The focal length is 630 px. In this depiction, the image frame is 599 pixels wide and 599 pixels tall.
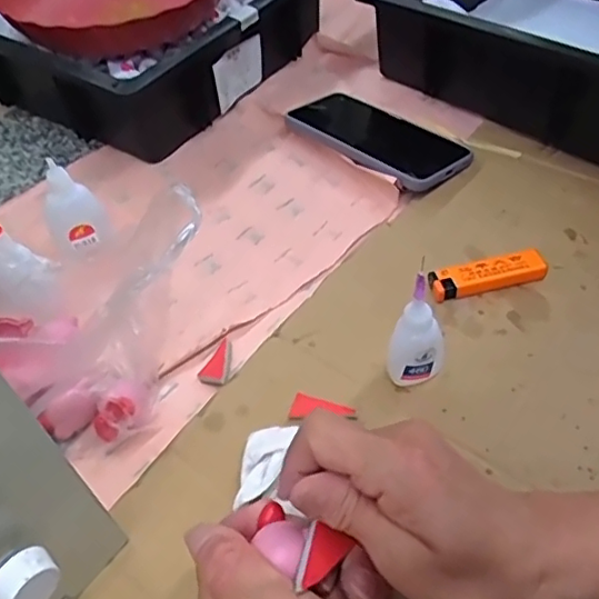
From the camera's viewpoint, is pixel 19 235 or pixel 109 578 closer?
pixel 109 578

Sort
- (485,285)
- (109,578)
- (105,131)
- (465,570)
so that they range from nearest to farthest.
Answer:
(465,570) → (109,578) → (485,285) → (105,131)

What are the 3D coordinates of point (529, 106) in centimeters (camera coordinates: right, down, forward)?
(19.6, -16.5, 52.7)

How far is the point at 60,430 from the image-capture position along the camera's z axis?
1.274ft

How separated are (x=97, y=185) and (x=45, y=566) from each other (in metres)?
0.369

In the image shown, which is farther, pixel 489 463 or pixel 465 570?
pixel 489 463

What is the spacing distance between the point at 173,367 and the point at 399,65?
385mm

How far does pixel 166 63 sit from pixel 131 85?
0.128 ft

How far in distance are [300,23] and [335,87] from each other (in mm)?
88

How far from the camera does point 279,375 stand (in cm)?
41.0

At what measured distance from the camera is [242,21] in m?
0.570

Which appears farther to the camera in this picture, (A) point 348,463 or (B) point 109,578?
(B) point 109,578

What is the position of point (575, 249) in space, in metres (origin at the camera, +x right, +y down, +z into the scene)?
(0.205, -0.037, 0.463)

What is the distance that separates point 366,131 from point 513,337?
263 millimetres

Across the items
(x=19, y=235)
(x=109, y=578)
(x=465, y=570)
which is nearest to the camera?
(x=465, y=570)

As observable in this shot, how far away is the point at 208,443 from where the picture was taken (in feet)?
1.252

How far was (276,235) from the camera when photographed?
504 millimetres

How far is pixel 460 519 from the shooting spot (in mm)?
246

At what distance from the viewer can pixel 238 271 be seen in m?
0.482

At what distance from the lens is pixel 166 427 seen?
0.398 metres

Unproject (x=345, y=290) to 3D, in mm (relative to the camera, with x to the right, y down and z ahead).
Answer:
(33, -7, 454)

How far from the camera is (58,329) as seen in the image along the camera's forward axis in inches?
16.86

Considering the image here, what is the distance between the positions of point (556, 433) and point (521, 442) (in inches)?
0.88
